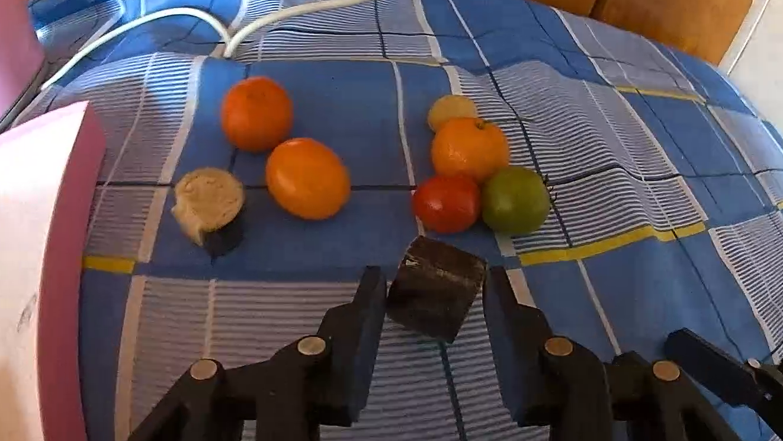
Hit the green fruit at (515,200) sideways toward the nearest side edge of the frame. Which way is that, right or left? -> right
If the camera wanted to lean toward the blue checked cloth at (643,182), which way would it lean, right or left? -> right
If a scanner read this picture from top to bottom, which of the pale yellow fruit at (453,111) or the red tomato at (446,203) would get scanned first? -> the pale yellow fruit
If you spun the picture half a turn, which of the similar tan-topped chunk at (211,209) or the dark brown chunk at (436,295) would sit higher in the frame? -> the dark brown chunk
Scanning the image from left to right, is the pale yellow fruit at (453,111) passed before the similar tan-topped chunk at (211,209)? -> no
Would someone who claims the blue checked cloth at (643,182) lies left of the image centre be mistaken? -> yes
